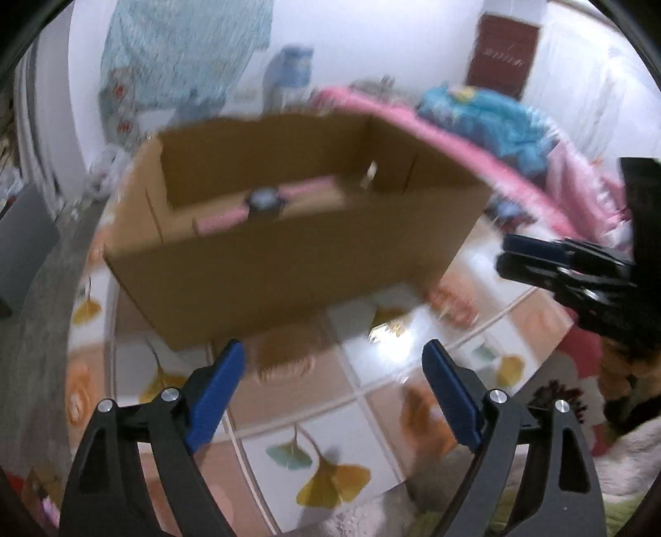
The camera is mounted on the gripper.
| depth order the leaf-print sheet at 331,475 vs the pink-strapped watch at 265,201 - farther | The pink-strapped watch. |
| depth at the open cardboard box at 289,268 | 6.0 in. |
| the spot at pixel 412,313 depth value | 9.0 in. |
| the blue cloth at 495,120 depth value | 20.9 in. |
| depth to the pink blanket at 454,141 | 23.0 in. |
